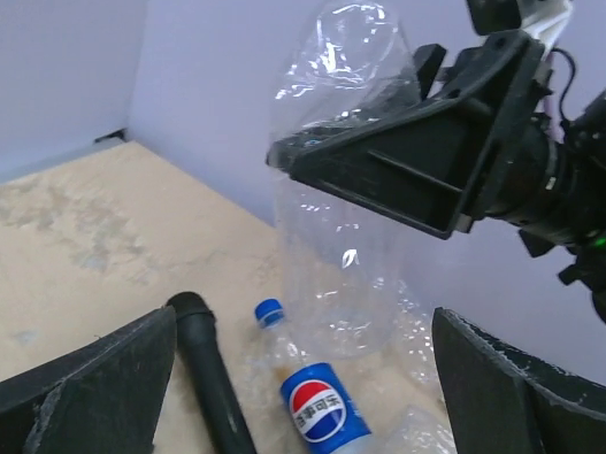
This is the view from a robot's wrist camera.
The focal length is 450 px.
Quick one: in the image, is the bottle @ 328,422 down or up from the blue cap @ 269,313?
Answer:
down
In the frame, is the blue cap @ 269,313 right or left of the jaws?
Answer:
left
